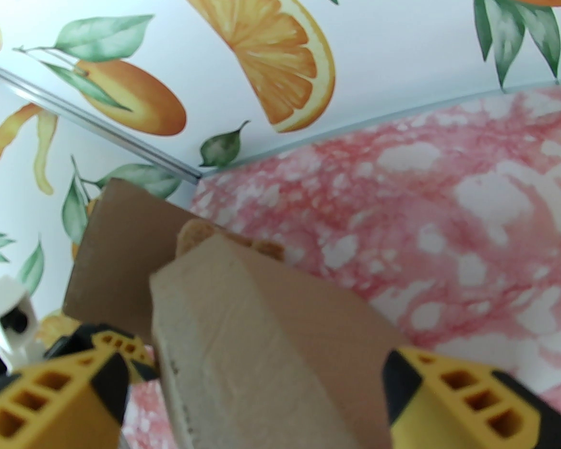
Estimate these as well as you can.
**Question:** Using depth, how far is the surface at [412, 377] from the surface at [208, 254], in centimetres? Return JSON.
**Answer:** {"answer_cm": 17}

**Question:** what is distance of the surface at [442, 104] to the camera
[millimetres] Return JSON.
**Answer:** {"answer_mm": 320}

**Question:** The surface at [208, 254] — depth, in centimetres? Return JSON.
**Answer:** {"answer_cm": 22}

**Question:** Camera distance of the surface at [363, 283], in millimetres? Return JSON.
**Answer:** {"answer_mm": 322}

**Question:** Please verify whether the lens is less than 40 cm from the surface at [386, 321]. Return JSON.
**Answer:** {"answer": true}

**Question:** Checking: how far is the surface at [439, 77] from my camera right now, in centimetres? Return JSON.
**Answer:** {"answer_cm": 31}

